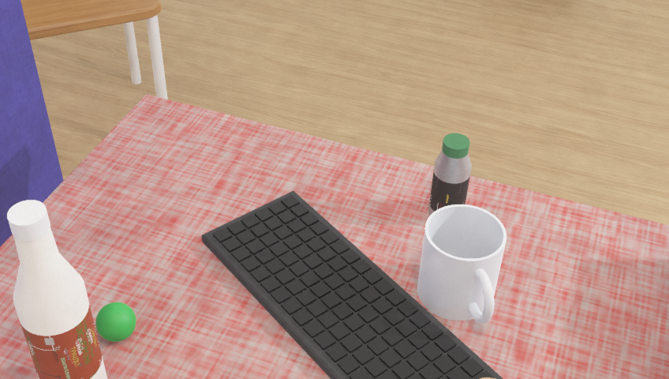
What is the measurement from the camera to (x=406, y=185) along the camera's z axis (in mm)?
1075

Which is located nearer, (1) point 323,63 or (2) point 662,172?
(2) point 662,172

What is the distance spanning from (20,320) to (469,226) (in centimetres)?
46.2

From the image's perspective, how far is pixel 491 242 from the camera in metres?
0.919

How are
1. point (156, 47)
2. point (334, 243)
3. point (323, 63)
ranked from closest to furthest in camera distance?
point (334, 243)
point (156, 47)
point (323, 63)

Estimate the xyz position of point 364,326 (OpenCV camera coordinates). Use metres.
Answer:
(0.031, 0.141, 0.885)

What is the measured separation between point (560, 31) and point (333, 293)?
221.2cm

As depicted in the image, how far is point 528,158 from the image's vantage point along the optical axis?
7.790 ft

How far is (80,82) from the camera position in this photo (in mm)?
2595

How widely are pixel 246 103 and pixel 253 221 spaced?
1575mm

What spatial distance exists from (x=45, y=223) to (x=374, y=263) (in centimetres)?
38.8

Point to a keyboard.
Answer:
[337, 298]

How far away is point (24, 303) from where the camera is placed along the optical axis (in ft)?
2.365

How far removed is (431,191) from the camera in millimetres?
1011

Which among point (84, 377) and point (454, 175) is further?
point (454, 175)

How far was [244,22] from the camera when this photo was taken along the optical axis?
2.884 meters

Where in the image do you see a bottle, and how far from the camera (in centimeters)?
[450, 173], 97.2 centimeters

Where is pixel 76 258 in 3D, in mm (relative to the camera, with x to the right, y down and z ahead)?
(-289, 77, 966)

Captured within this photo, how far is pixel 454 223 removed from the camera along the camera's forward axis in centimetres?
92.9
